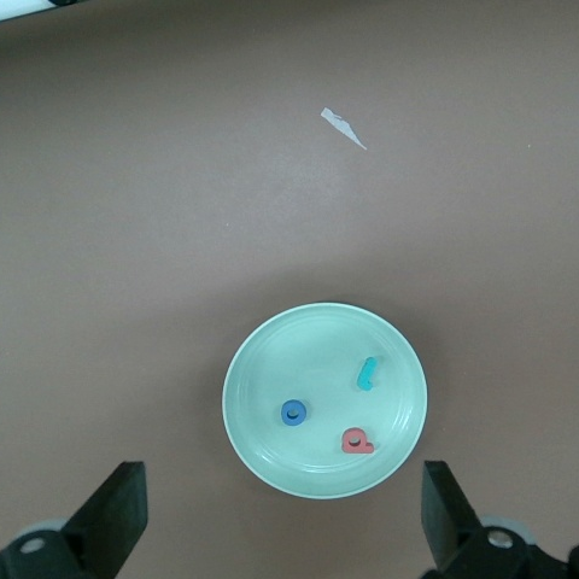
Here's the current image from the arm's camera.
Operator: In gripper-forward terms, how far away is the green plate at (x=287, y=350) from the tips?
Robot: about 30 centimeters
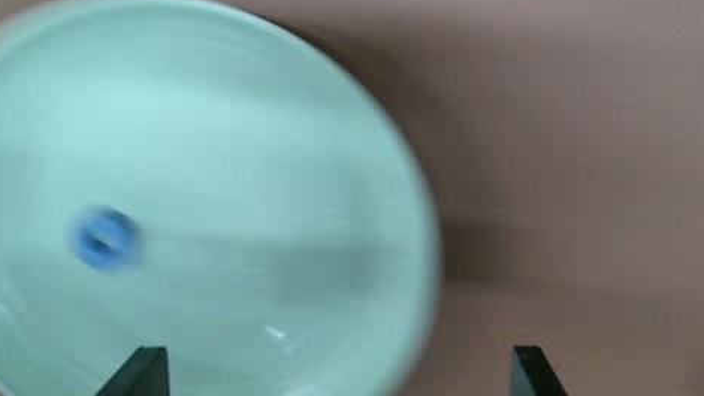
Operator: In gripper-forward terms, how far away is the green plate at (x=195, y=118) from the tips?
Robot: about 7 centimeters
